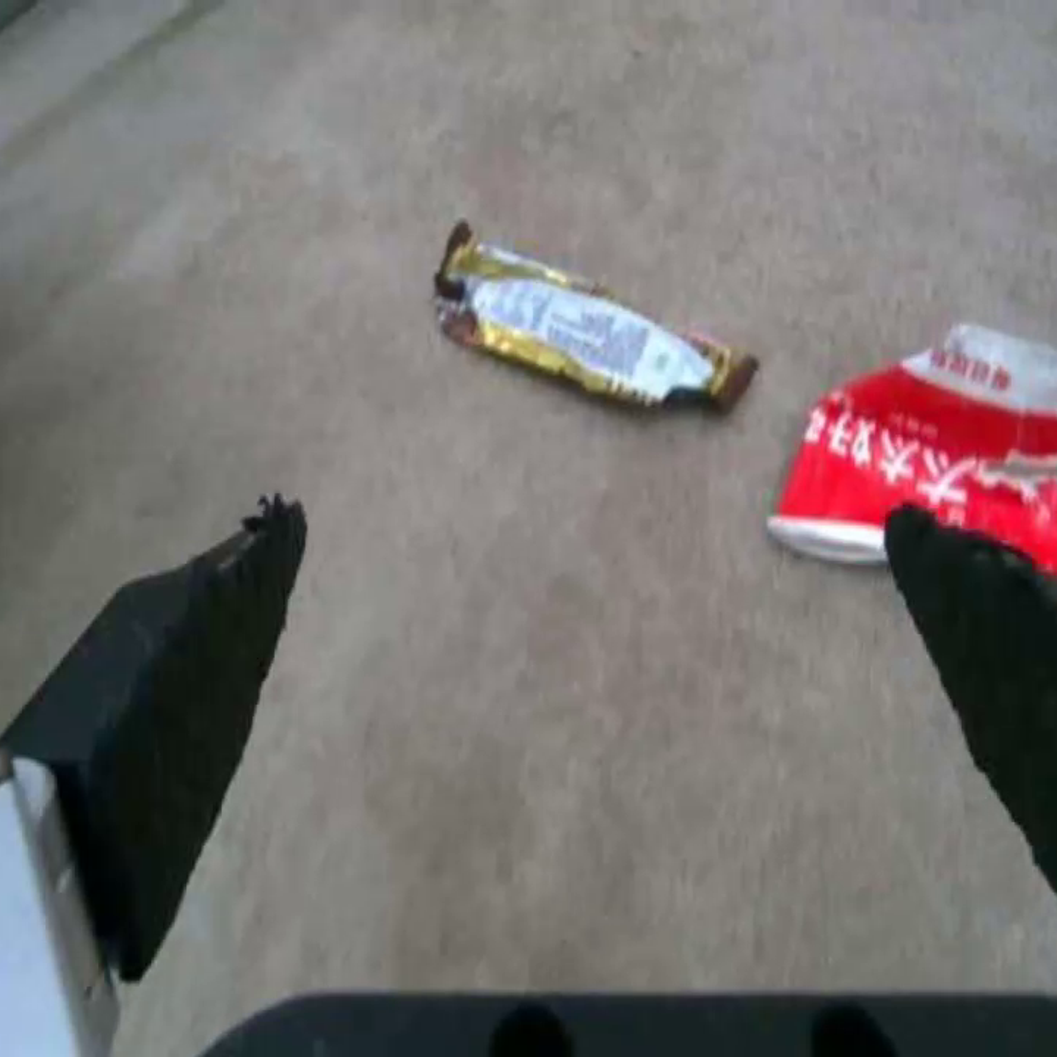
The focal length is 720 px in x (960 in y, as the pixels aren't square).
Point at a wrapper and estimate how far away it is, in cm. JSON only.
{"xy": [590, 336], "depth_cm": 40.0}
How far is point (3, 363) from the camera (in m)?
0.46
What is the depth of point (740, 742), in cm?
29.0
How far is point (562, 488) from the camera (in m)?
0.37
